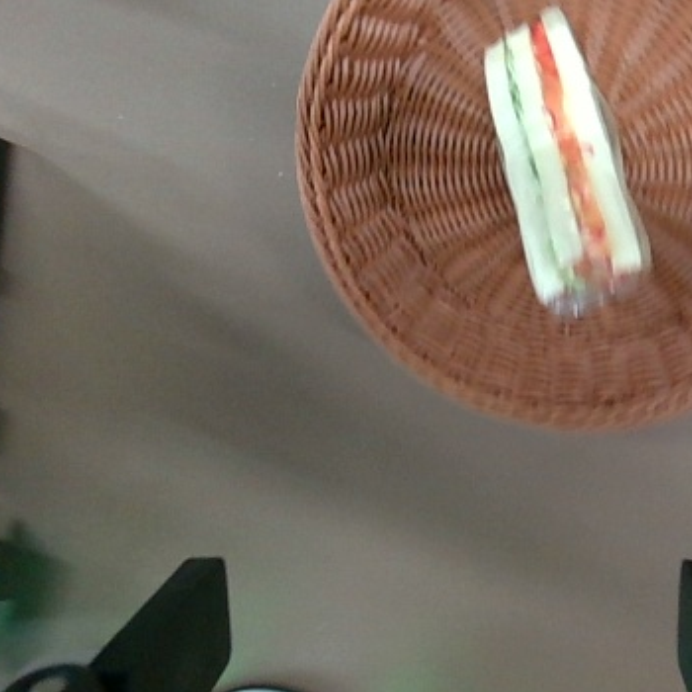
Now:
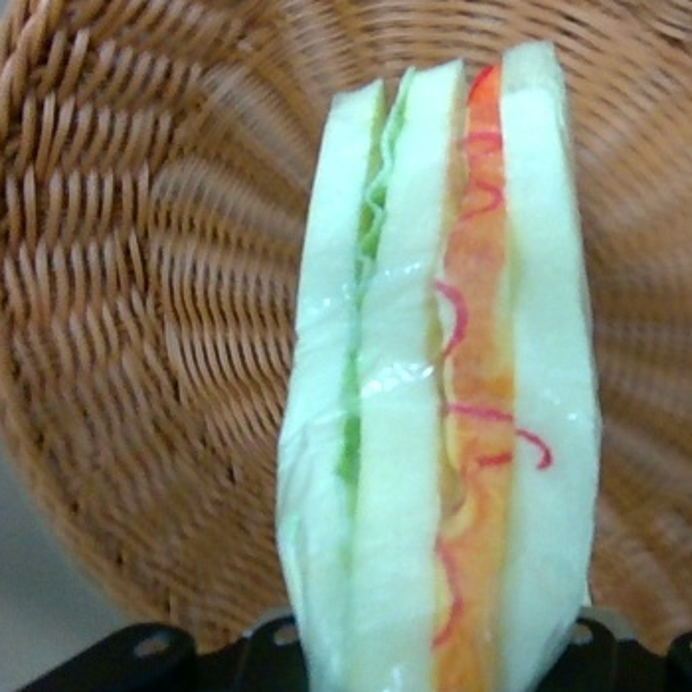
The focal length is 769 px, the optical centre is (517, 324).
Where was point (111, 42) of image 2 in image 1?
[359, 60]
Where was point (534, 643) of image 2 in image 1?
moved
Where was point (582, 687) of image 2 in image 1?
on the gripper
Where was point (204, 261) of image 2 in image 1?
[425, 176]
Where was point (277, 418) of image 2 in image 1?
[489, 258]
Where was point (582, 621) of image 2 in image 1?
on the gripper
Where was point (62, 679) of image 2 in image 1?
on the gripper
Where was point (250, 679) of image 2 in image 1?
on the gripper
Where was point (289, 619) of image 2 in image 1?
on the gripper
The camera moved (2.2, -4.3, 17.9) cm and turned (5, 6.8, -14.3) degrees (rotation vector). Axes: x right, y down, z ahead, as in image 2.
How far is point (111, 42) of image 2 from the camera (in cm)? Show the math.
Same point in image 1: (359, 60)
Lens distortion: small
With the camera's turn undone = (359, 60) rotated by (-5, -6.8, 14.3) degrees = (331, 85)
Parallax in x = 331 - 111 = 220 px
Pixels from centre = 331 - 517 = -186 px
Depth = (focal length * move right - pixels from centre * move ahead) / parallax = (769 * 2.2 - (-186) * 17.9) / 220 = (1691.8 - (-3329.4)) / 220 = 5021.2 / 220 = 22.8 cm
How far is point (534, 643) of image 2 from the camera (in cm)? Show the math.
Same point in image 1: it moved, so can't triangulate
Depth by eye: about 10.3 cm
